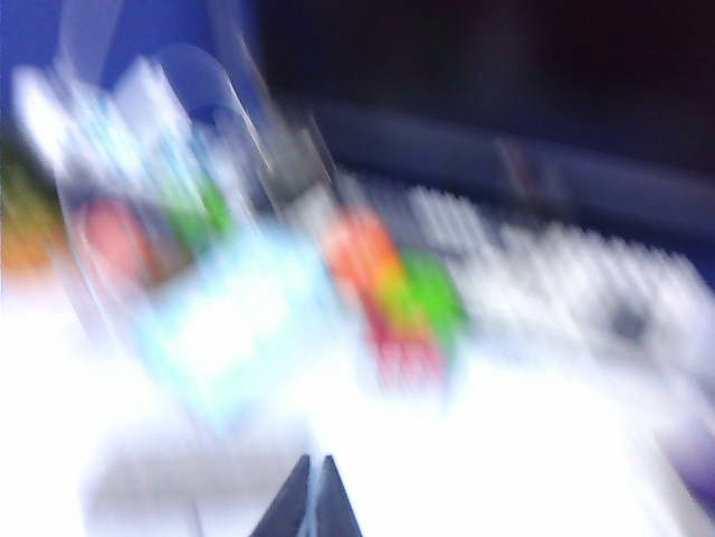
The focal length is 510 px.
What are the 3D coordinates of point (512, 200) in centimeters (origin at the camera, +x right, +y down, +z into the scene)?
(17.4, -7.8, 59.8)

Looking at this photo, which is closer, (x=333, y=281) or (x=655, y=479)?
(x=655, y=479)

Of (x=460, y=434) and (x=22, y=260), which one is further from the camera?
(x=22, y=260)

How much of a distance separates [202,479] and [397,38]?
1.315 feet

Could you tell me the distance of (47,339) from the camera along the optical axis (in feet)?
1.654

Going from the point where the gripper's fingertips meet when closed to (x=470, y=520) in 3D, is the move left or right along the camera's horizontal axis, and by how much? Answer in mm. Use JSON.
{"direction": "right", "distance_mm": 81}

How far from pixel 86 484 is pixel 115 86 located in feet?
1.783

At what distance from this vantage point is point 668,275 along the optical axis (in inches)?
19.54

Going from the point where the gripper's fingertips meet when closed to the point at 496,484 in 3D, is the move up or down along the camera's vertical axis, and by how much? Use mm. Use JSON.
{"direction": "down", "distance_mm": 119}

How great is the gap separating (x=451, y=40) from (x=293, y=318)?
0.967ft

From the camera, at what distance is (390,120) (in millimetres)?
510

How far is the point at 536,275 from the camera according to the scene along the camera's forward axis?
515 mm

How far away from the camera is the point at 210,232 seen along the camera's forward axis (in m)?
0.614

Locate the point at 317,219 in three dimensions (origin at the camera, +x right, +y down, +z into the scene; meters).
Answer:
(-0.056, -0.057, 0.616)

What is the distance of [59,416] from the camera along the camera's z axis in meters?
0.425

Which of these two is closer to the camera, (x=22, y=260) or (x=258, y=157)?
(x=22, y=260)

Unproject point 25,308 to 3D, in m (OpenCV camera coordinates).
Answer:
(-0.362, 0.044, 0.545)

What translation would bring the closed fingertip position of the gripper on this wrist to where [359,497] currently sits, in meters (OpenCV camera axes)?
(0.006, 0.128, 0.271)

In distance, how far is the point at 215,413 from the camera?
16.86 inches

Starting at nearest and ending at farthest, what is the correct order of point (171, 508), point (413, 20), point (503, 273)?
1. point (171, 508)
2. point (413, 20)
3. point (503, 273)

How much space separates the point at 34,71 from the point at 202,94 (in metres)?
0.255

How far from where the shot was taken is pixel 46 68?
2.038 feet

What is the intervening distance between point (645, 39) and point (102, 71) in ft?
2.115

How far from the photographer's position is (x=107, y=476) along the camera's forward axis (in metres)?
0.381

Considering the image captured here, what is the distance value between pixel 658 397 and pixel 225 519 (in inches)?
14.11

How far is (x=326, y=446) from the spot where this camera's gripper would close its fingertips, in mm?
323

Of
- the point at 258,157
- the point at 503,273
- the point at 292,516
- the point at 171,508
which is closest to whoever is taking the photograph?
the point at 292,516
